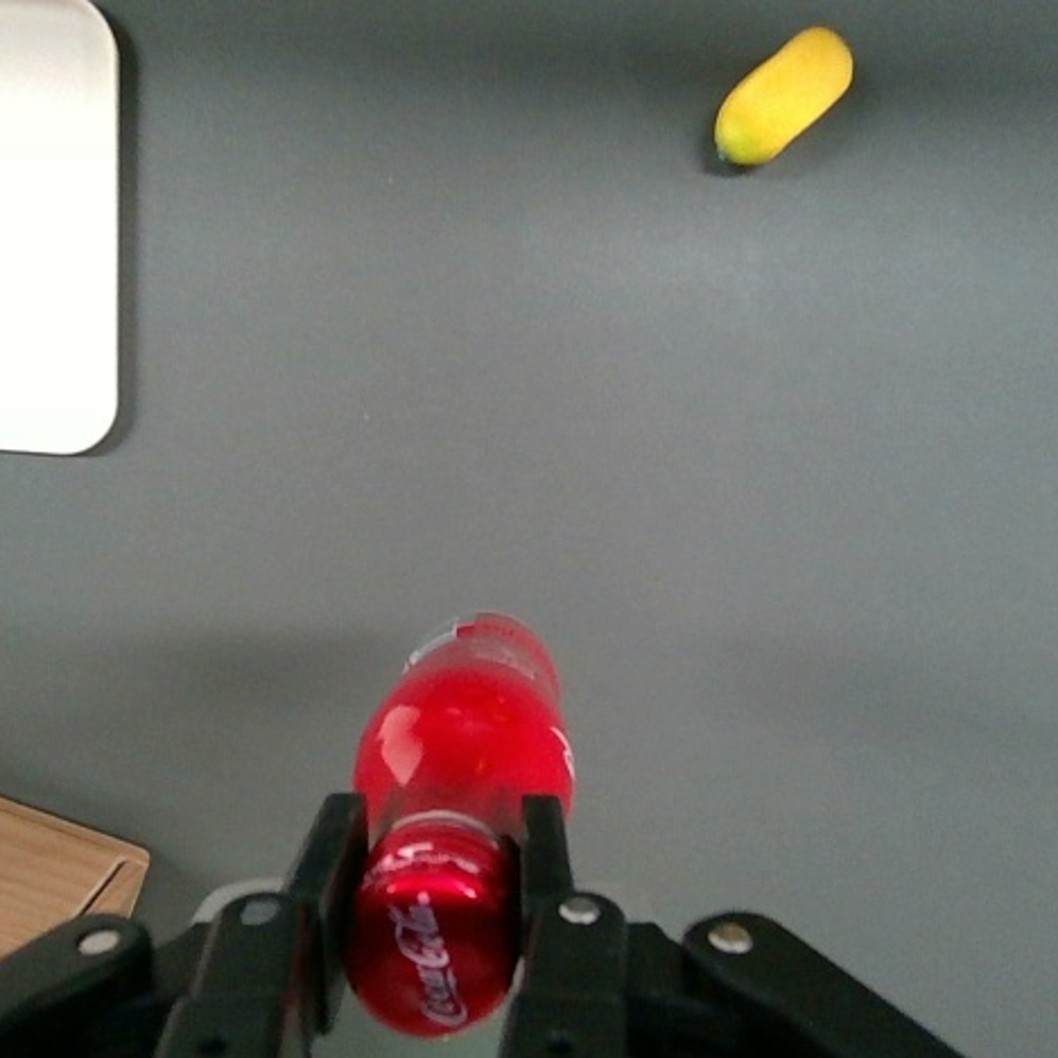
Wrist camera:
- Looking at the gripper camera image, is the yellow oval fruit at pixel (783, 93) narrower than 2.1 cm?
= no
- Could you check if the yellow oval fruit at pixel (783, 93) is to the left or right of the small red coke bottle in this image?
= right
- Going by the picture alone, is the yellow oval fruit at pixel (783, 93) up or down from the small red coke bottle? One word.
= up
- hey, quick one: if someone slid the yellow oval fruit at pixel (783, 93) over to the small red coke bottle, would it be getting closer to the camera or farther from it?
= closer
